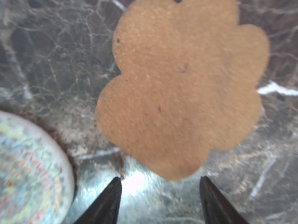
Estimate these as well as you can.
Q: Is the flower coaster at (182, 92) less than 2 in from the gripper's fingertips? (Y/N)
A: N.
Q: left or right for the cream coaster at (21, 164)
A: I'm going with left.
